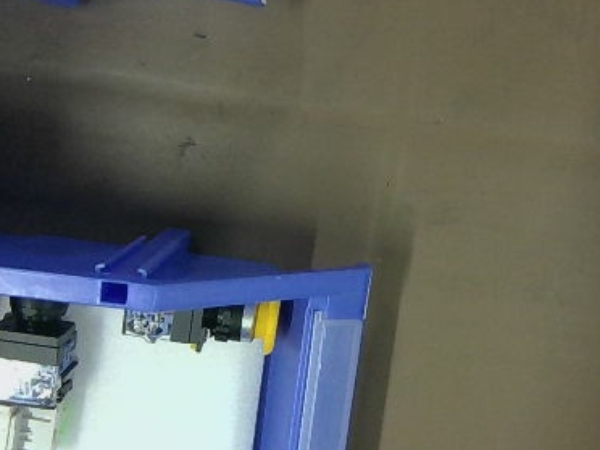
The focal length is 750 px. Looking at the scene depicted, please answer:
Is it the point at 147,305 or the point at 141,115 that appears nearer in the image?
the point at 147,305

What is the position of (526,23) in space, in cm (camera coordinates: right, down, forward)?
(12.6, -11.3, 41.3)

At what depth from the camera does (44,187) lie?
1.419ft

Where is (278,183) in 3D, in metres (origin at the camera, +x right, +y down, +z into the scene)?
(-0.012, -0.024, 0.429)

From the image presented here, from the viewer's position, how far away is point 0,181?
43.3 centimetres

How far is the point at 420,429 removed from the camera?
0.449 m

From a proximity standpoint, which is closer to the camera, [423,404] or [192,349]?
[192,349]

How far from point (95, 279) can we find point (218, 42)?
0.574 ft

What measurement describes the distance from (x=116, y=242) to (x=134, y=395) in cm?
8.8

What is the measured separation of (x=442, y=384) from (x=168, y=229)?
0.611 ft

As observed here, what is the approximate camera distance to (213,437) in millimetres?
429

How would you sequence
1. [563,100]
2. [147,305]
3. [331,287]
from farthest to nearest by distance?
[563,100], [331,287], [147,305]

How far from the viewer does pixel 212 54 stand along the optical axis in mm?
420

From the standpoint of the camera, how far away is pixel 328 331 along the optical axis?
375mm

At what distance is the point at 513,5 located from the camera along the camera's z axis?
41.1cm

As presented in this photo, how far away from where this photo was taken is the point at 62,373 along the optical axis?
0.394 m

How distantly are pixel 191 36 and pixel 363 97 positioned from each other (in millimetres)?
101

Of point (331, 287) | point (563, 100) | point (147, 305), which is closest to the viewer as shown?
point (147, 305)

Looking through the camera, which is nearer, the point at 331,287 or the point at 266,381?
the point at 331,287

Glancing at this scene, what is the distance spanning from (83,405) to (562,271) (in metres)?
0.286

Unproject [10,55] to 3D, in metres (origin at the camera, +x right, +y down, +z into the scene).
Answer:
(-0.159, -0.093, 0.422)

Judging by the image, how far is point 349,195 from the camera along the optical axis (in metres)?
0.429

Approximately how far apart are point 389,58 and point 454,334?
0.165m
